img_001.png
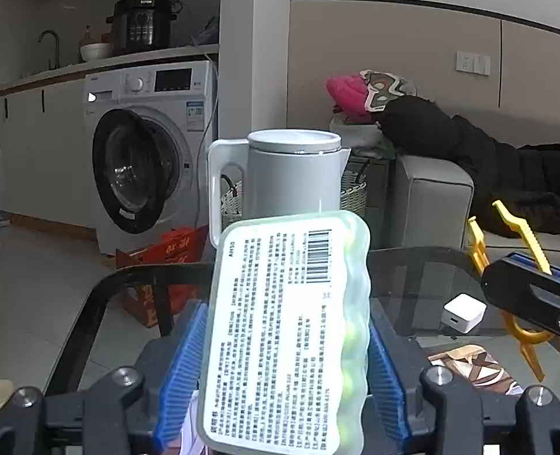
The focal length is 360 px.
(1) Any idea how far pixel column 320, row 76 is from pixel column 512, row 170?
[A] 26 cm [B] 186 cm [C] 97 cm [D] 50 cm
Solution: C
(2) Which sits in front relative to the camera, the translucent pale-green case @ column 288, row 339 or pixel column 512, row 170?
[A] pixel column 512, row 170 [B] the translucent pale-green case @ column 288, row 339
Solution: B
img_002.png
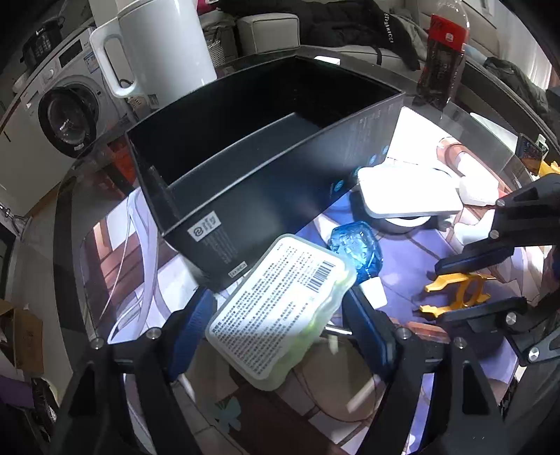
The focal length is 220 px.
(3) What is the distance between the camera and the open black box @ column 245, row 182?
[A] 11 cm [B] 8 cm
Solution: B
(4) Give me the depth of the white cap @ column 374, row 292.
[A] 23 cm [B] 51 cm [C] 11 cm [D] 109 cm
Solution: C
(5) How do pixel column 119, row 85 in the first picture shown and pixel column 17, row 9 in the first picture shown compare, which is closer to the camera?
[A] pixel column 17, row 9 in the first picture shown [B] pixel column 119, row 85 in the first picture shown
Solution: B
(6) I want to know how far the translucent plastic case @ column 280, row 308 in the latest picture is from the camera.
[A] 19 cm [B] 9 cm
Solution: B
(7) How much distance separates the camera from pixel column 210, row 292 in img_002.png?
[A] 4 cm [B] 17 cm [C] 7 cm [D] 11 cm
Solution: D
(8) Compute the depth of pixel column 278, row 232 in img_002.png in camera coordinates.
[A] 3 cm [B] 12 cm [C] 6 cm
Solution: B
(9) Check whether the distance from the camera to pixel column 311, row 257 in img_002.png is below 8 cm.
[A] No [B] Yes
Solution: A
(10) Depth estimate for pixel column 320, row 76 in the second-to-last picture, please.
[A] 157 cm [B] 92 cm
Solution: A
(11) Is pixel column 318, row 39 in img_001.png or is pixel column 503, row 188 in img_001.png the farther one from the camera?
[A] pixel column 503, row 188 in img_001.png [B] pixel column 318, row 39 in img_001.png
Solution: B
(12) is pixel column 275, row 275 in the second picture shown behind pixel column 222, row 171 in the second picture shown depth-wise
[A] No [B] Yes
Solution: A
